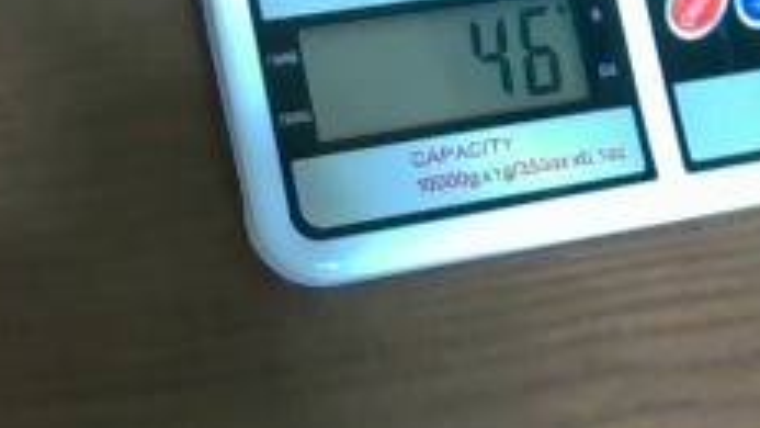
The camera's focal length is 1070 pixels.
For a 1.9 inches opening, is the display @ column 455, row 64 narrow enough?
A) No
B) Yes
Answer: B) Yes
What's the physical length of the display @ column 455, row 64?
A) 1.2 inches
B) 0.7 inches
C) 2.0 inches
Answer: C) 2.0 inches
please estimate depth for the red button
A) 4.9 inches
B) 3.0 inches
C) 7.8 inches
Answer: C) 7.8 inches
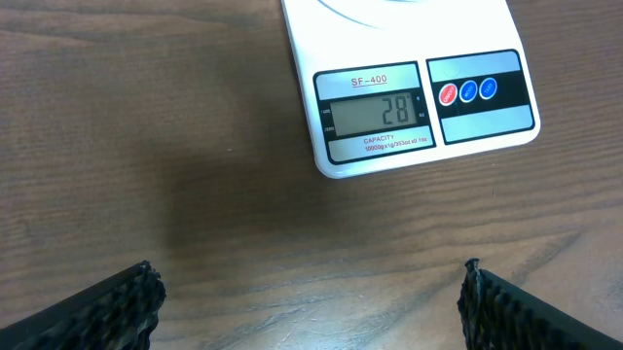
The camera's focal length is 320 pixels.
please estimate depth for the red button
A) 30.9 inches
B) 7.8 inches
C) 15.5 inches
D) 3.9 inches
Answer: B) 7.8 inches
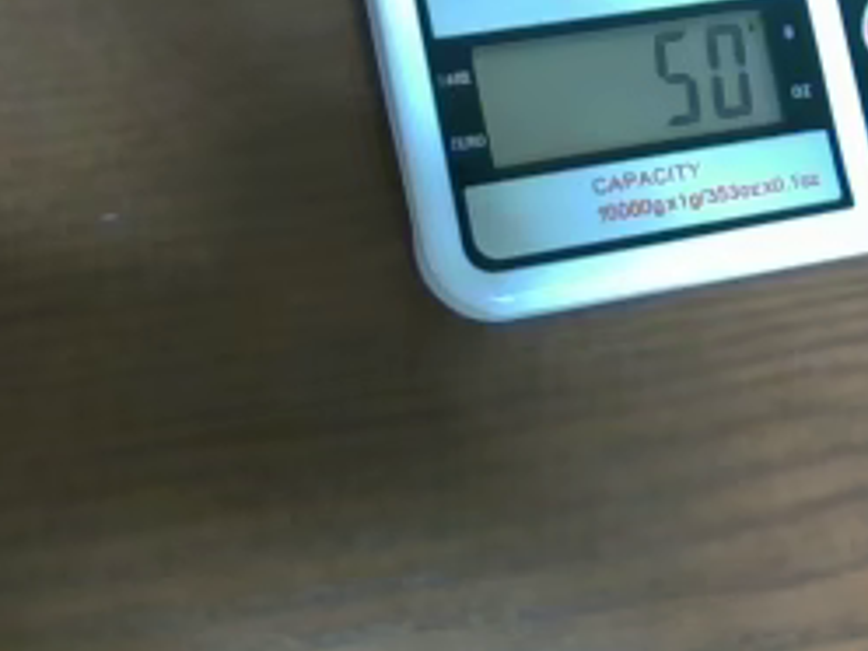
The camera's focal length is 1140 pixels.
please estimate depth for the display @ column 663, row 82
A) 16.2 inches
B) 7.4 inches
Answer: B) 7.4 inches
